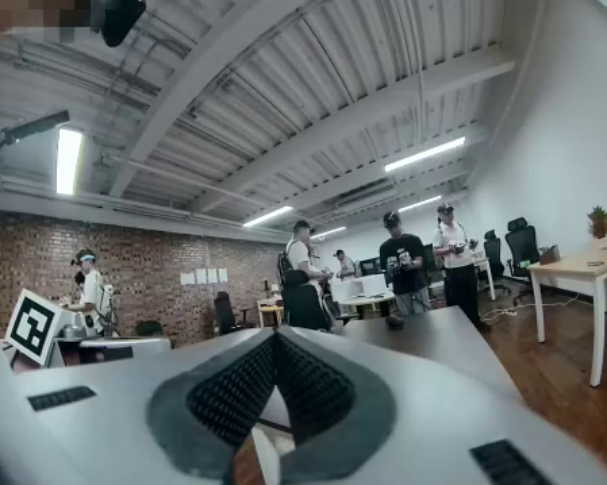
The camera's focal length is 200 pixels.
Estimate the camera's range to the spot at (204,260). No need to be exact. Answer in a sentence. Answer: From where the picture was taken, the spot at (204,260) is about 405 centimetres away.
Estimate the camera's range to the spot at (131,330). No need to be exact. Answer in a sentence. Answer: From where the picture was taken, the spot at (131,330) is about 244 centimetres away.
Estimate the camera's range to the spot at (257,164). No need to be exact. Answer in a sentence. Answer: From where the picture was taken, the spot at (257,164) is about 283 centimetres away.
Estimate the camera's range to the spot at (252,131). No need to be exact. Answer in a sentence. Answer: From where the picture was taken, the spot at (252,131) is about 230 centimetres away.
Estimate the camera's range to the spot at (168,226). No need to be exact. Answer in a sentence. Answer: From where the picture was taken, the spot at (168,226) is about 339 centimetres away.
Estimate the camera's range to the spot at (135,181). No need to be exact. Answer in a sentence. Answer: From where the picture was taken, the spot at (135,181) is about 257 centimetres away.
